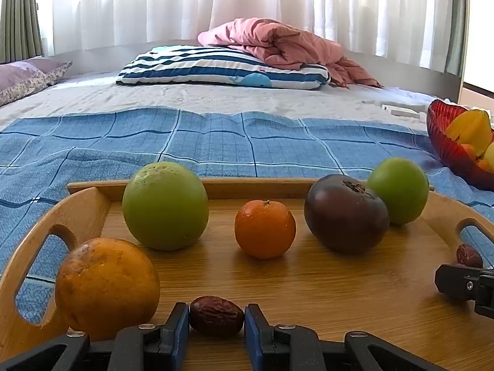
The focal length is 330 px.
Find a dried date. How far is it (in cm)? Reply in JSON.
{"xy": [215, 316], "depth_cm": 15.4}
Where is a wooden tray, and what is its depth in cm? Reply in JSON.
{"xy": [308, 300], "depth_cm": 19.3}
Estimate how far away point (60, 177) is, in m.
0.320
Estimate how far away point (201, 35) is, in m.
1.217
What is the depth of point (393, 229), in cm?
26.0
